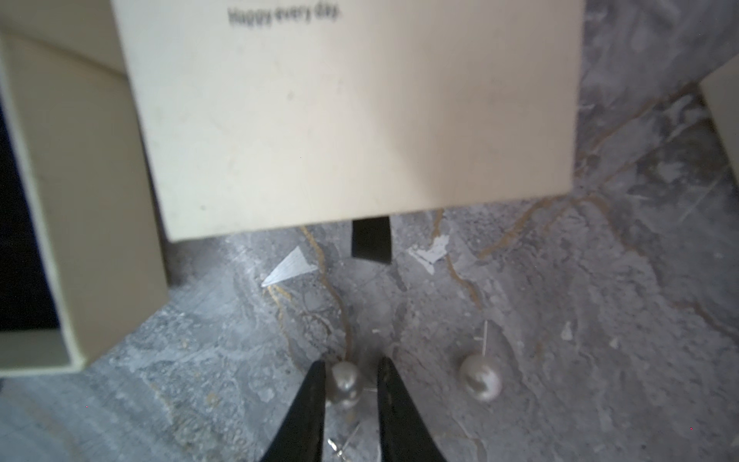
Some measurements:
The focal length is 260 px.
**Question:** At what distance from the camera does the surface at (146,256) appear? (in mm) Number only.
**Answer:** 77

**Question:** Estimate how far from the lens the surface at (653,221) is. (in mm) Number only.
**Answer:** 90

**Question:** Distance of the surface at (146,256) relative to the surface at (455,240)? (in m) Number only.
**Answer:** 0.098

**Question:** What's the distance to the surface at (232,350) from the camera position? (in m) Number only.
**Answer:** 0.096

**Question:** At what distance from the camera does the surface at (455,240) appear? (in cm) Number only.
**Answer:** 9.0

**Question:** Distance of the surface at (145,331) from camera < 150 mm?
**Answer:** Yes

